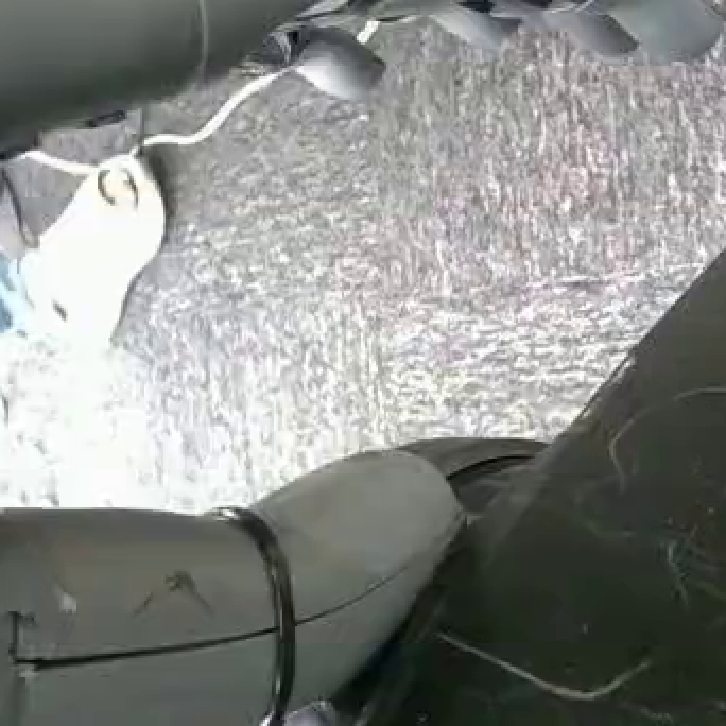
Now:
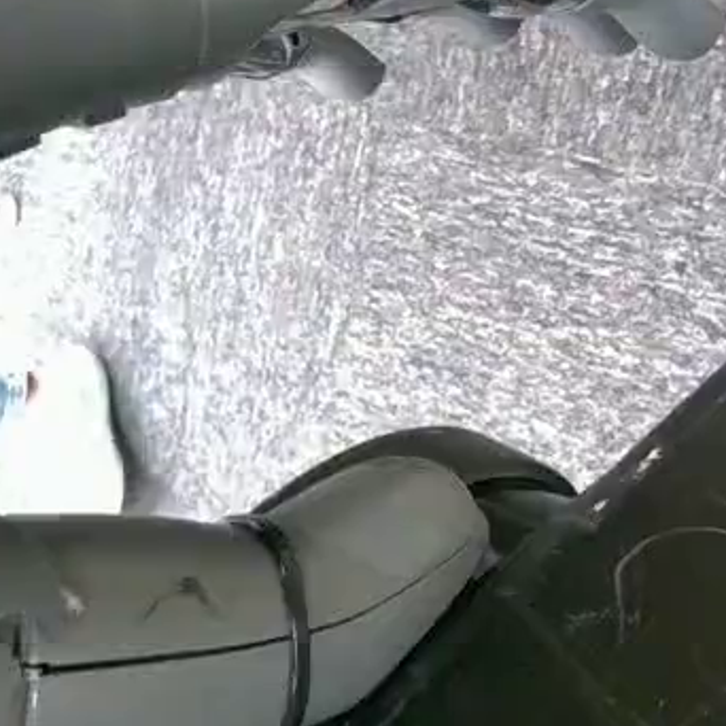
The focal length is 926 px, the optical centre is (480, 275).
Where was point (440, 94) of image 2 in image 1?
[422, 265]
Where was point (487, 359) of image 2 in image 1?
hidden
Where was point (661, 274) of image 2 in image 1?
hidden
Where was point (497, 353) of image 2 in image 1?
hidden
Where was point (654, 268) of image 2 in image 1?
hidden
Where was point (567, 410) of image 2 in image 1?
hidden
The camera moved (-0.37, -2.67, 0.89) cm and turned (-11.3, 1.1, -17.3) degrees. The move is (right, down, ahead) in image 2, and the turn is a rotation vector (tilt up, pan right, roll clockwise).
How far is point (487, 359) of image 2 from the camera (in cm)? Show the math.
Same point in image 1: hidden, so can't triangulate
Depth ~ 69.8 cm
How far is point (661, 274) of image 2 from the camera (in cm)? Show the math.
Same point in image 1: hidden, so can't triangulate
Depth ~ 60.9 cm
